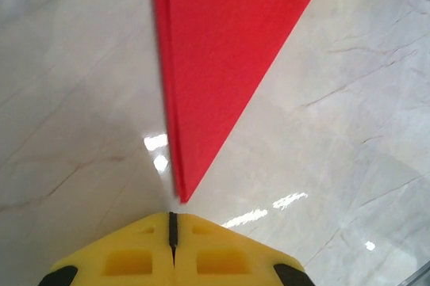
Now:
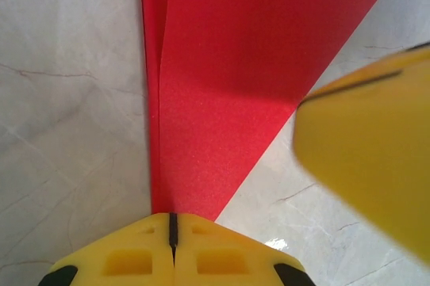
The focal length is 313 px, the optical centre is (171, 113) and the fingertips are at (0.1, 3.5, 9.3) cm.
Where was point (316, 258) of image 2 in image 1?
[340, 171]
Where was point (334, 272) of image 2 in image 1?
[357, 188]
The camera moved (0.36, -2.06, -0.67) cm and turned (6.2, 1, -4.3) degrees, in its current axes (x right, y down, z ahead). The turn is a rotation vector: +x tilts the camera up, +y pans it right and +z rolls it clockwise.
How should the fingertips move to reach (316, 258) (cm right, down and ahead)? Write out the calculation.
Same point in image 1: (340, 171)
Lens distortion: small
Corrected for the turn = (340, 171) rotated by (-6.2, -1, 4.3) degrees = (332, 219)
Parallax in y = 219 - 258 = -39 px
Pixels from centre = 219 - 113 = 106 px
Depth = (focal length * move down - pixels from centre * move ahead) / parallax = (313 * (-2.06) - 106 * (-0.67)) / (-39) = (-644.78 - (-71.02)) / (-39) = -573.76 / (-39) = 14.7 cm
Right of the camera = (x - centre x) * depth / focal length = (316 - 171) * 14.7 / 313 = 6.8 cm
Down from the camera = (y - centre y) * depth / focal length = (258 - 113) * 14.7 / 313 = 6.8 cm
Offset = (right, down, depth) - fingertips = (6.8, 6.8, 14.7) - (0.1, 3.5, 9.3) = (6.7, 3.3, 5.4) cm
Would closing now pinch that exact spot? no
